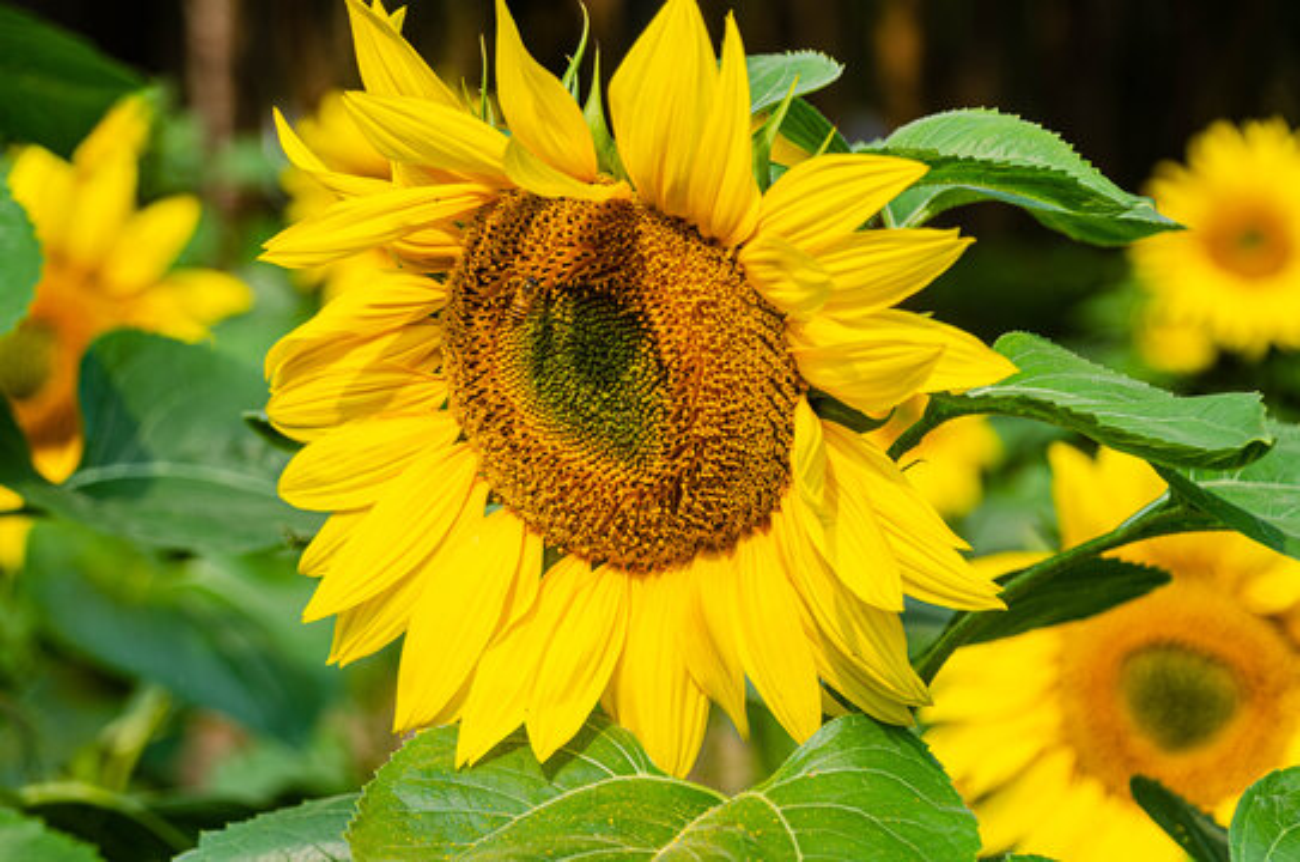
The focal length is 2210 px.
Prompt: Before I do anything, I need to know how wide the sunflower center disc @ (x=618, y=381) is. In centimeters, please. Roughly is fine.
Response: 10 cm

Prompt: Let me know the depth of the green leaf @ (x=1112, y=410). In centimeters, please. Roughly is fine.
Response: 64 cm

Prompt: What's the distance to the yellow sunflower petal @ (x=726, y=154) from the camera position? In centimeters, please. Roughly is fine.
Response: 66 cm

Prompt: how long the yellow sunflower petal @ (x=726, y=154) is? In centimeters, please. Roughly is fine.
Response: 7 cm

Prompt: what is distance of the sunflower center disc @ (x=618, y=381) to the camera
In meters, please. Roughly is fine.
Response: 0.72 m

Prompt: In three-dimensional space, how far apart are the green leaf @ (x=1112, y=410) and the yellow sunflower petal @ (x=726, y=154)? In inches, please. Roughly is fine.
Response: 5 in

